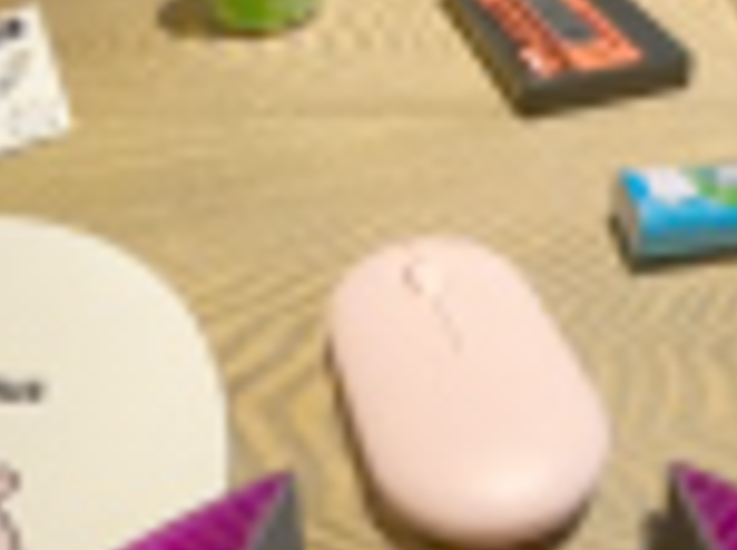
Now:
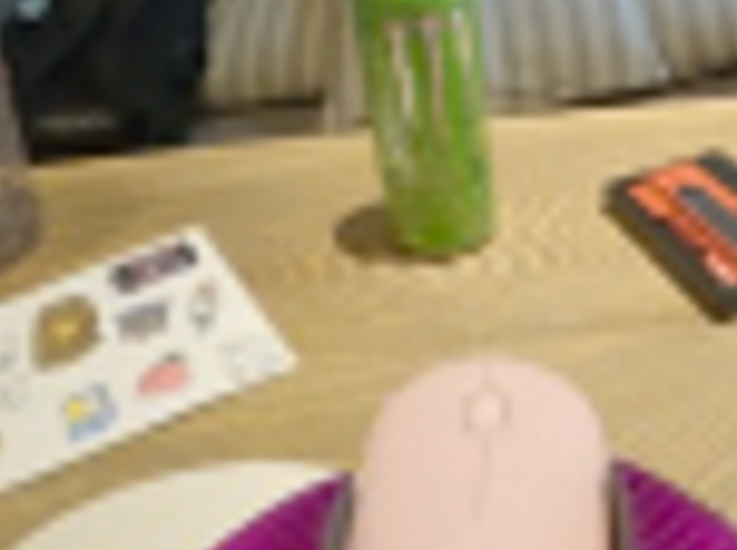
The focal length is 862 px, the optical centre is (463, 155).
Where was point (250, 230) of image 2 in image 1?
[80, 8]
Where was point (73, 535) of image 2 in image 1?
out of view
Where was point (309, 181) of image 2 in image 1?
out of view
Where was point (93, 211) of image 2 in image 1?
out of view
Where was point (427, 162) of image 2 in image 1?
out of view
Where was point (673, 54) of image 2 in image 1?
out of view
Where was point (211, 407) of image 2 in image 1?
out of view
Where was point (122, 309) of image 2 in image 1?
out of view
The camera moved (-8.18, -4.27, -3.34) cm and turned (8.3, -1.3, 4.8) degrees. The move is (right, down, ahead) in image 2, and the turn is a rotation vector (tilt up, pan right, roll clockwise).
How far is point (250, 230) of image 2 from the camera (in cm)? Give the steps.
Match in image 1: (80, 8)
Lens distortion: too large to triangulate
Estimated depth ≈ 48.2 cm
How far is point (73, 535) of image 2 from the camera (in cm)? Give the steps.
Match in image 1: out of view, so can't triangulate
Estimated depth ≈ 28.6 cm
